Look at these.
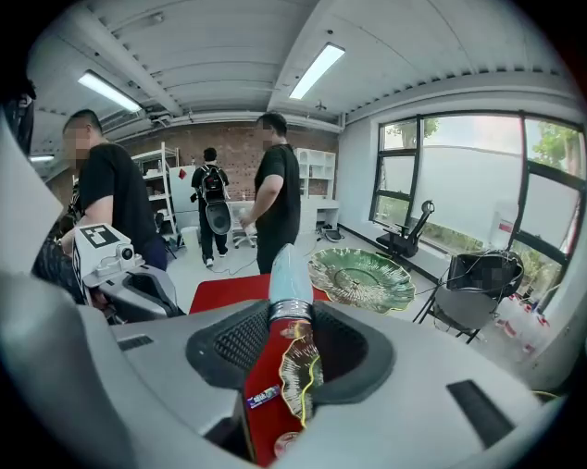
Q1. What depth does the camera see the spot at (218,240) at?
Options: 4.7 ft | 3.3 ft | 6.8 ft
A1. 6.8 ft

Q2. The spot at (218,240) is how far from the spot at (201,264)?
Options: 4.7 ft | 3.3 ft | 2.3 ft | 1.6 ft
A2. 1.6 ft

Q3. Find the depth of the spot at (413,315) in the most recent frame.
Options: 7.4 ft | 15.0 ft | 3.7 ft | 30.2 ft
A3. 3.7 ft

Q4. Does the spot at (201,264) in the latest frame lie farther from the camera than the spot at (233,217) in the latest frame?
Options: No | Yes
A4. No

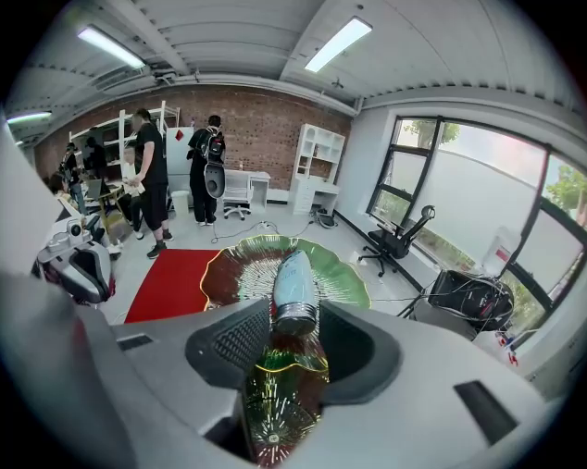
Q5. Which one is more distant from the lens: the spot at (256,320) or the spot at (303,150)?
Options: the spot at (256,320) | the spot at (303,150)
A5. the spot at (303,150)

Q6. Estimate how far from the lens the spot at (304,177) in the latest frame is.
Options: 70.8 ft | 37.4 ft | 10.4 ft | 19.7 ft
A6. 10.4 ft

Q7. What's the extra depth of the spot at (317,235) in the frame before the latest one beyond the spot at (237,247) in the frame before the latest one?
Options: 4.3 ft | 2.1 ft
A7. 2.1 ft

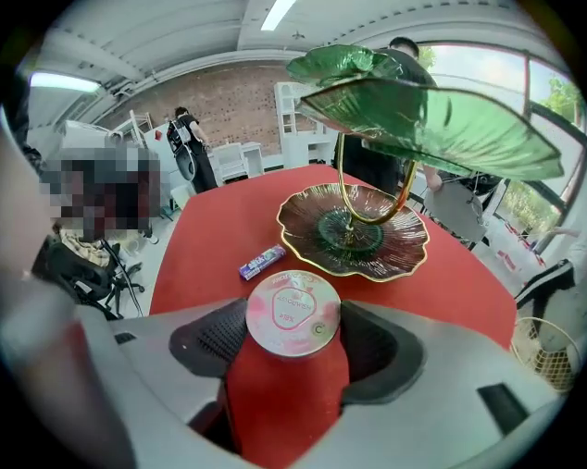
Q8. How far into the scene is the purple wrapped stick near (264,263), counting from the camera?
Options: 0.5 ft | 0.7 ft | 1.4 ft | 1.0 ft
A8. 0.7 ft

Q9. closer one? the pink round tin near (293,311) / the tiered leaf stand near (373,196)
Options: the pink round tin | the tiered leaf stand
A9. the pink round tin

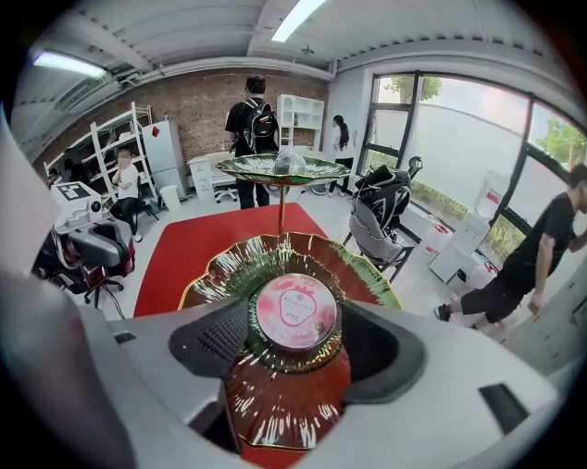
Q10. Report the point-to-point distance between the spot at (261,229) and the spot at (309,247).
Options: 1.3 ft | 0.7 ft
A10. 1.3 ft

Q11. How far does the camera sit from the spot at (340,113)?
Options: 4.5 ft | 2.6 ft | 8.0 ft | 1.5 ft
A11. 8.0 ft

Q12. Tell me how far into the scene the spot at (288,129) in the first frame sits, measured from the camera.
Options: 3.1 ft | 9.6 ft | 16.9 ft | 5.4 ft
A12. 9.6 ft

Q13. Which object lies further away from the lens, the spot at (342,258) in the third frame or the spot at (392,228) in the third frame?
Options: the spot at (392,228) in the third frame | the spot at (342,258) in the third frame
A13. the spot at (392,228) in the third frame

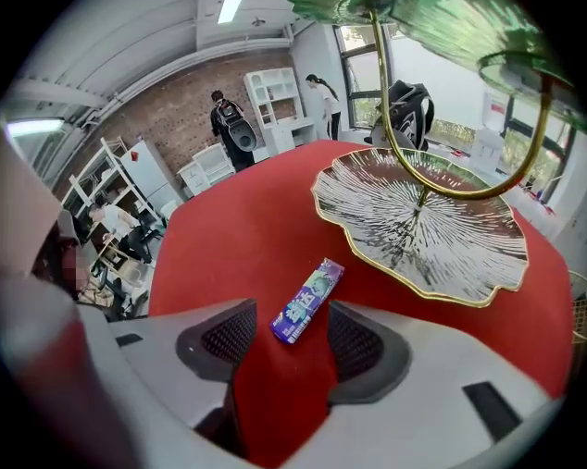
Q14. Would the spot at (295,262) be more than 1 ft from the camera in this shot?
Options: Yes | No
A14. No

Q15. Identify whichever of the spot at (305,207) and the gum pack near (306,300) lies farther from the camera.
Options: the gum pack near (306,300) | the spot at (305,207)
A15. the spot at (305,207)

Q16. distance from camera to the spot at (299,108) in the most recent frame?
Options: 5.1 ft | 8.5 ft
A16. 8.5 ft

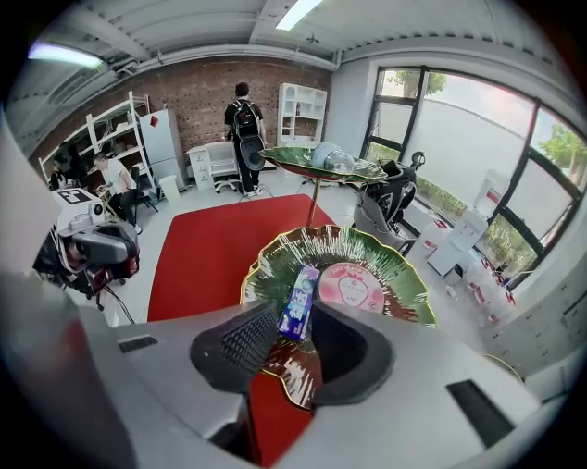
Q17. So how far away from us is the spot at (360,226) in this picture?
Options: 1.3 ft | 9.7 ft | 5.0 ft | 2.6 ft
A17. 2.6 ft

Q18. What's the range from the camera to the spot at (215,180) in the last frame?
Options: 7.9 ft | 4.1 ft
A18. 7.9 ft

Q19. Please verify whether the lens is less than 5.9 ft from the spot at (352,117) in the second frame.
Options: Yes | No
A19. No

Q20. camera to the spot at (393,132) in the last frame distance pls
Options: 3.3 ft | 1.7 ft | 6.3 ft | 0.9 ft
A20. 6.3 ft

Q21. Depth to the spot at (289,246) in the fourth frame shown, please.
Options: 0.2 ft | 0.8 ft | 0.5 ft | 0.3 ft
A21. 0.5 ft

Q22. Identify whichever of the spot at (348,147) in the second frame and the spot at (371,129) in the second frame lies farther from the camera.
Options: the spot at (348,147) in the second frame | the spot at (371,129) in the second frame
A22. the spot at (348,147) in the second frame

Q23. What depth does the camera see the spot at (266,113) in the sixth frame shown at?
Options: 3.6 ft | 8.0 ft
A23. 8.0 ft

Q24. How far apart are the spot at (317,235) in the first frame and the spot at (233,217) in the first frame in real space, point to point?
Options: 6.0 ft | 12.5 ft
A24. 6.0 ft

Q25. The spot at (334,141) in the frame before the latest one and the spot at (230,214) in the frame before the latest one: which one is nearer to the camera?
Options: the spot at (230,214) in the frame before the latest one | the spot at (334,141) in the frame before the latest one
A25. the spot at (230,214) in the frame before the latest one

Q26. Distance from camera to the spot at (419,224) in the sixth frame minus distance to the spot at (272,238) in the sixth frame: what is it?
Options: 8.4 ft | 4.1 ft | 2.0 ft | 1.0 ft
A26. 4.1 ft

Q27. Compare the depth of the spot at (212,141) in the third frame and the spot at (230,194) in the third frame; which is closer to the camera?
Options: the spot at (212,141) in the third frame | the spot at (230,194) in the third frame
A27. the spot at (230,194) in the third frame

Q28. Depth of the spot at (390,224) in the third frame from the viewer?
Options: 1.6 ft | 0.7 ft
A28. 0.7 ft

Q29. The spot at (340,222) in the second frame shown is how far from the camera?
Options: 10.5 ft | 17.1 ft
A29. 10.5 ft

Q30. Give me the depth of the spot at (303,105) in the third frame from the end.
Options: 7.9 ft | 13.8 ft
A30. 7.9 ft

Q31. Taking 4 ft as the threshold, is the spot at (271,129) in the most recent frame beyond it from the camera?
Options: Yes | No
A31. Yes

